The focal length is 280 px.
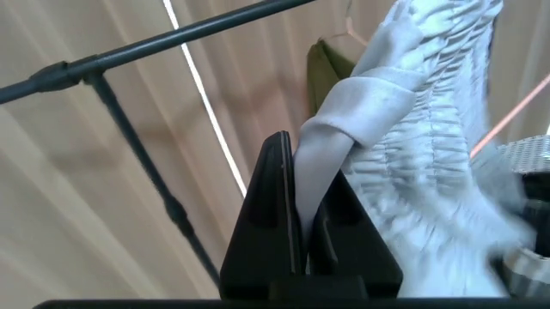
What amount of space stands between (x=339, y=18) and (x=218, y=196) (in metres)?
0.618

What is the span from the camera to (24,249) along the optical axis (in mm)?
737

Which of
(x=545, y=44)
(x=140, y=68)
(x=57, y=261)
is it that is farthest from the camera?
(x=545, y=44)

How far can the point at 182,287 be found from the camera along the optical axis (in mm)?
1050

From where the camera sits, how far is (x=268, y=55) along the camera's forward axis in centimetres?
72.9

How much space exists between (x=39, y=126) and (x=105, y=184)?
20.4 cm

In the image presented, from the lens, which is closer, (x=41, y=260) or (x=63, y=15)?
(x=63, y=15)

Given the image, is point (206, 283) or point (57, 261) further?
point (206, 283)

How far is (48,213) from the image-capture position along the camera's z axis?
0.731 meters

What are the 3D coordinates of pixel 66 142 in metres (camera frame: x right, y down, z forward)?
(-0.492, -0.031, 0.660)

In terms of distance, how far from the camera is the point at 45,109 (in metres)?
0.613

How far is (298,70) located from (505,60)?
0.825m

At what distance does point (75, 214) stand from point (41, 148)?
21.0cm

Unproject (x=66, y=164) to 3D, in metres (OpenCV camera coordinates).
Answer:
(-0.506, 0.023, 0.680)

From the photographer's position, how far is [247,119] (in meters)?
0.798

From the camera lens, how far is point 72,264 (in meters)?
0.828

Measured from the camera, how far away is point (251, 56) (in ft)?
2.355

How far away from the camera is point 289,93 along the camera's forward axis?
0.799 metres

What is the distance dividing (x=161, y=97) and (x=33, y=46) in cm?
25.3

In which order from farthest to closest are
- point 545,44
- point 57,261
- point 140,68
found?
1. point 545,44
2. point 57,261
3. point 140,68

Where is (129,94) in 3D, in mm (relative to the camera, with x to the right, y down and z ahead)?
(-338, -143, 655)

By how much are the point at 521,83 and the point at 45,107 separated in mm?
1581

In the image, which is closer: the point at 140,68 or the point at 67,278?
the point at 140,68
